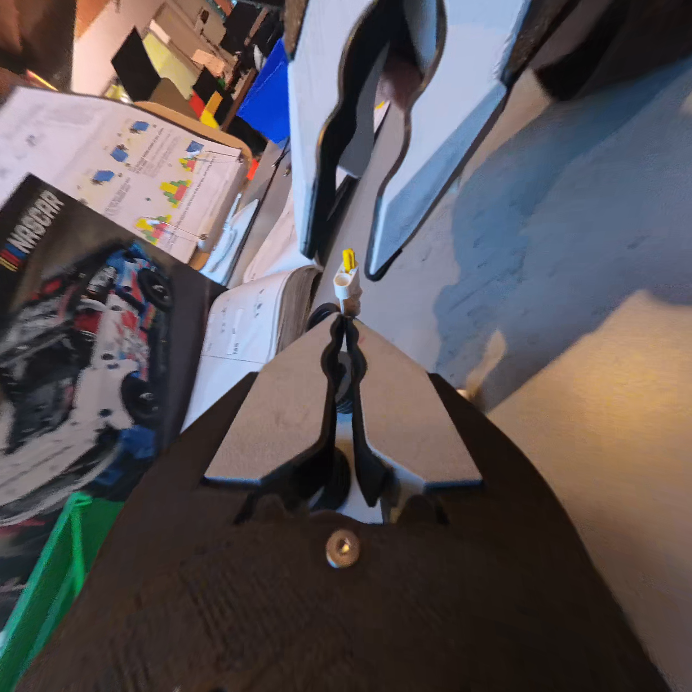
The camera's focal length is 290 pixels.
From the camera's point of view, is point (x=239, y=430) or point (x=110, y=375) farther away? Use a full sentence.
Of point (x=110, y=375) and point (x=239, y=430), the one with the larger depth is point (x=110, y=375).
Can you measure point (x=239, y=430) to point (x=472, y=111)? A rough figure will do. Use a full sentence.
The Euclidean distance from point (x=239, y=430) to point (x=472, y=111) measures 4 in.
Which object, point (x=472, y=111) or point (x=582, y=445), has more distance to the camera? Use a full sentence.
For point (x=472, y=111) versus point (x=582, y=445), the deeper object is point (x=582, y=445).
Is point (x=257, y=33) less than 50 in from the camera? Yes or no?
No
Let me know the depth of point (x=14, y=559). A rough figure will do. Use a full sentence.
From the lens, point (x=14, y=559) is about 12 in away.
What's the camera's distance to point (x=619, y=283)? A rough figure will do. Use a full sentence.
In this image, the depth of point (x=619, y=283) is roughly 5 in.
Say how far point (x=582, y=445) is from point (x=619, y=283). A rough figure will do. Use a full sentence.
In the real scene, point (x=582, y=445) and point (x=619, y=283) are separated by 3 in, point to point.
